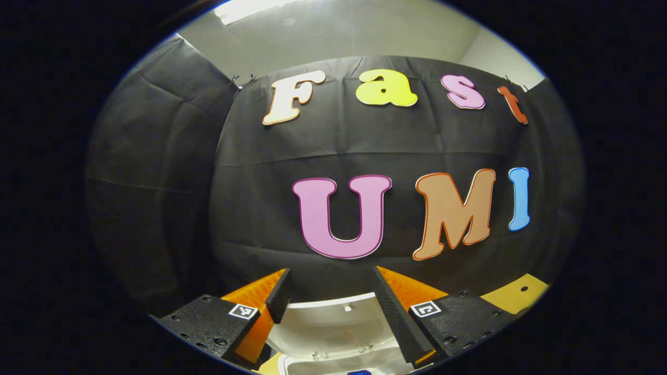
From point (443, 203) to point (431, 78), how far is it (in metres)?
0.576

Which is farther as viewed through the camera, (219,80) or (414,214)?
(219,80)

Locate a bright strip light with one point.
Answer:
(259, 2)

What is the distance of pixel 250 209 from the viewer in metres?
0.555

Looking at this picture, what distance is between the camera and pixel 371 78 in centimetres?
52.1

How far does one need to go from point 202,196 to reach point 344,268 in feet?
1.985

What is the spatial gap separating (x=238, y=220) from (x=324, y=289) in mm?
434

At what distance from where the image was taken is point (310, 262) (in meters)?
0.504

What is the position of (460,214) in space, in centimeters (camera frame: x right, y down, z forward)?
(38.6, 9.2, 40.0)

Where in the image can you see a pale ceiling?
(333,33)

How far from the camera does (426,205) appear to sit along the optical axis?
415mm

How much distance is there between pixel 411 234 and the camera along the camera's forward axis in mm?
438

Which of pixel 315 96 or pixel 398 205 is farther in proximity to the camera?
pixel 315 96

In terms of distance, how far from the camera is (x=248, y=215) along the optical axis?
55.4cm

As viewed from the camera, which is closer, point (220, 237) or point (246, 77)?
point (220, 237)

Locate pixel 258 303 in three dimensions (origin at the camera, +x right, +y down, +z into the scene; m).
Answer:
(-0.050, 0.087, 0.077)

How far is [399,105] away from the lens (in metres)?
0.485

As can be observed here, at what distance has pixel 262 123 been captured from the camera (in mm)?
592

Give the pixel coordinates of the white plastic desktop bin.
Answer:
[338,364]

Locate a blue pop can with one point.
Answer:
[359,373]

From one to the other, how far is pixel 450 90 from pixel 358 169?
0.549 meters
